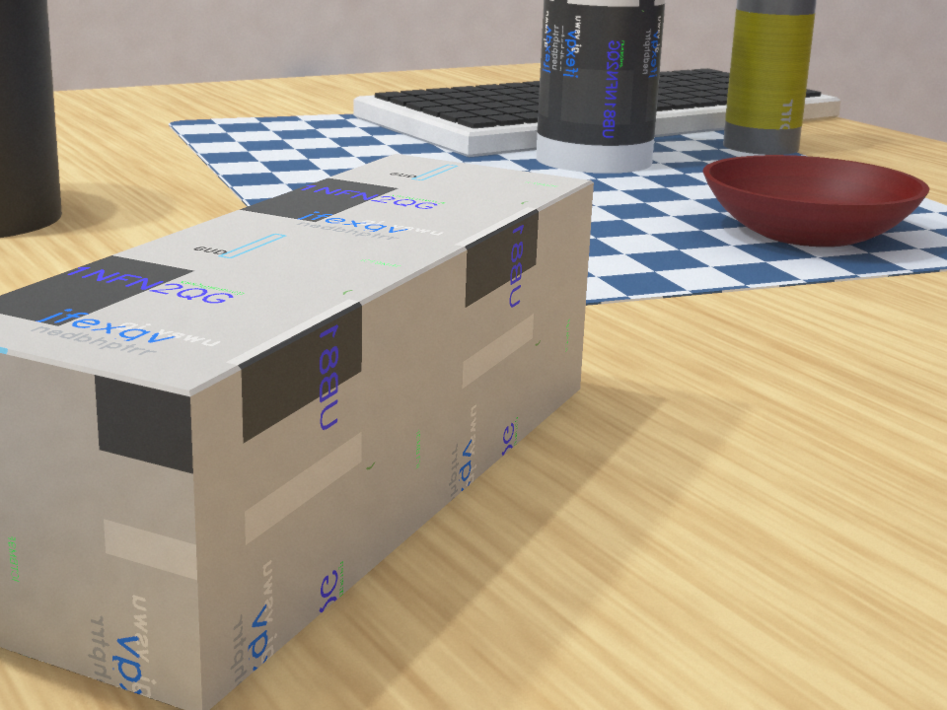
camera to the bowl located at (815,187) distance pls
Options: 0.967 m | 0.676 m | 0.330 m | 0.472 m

0.676 m

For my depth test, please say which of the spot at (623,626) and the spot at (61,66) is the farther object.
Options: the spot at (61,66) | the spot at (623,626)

the spot at (61,66)

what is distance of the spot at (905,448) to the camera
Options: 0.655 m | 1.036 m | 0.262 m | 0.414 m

0.414 m

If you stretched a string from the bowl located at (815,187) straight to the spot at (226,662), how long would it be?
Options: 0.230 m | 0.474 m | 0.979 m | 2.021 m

0.474 m

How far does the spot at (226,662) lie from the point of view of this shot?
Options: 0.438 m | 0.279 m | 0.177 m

0.279 m

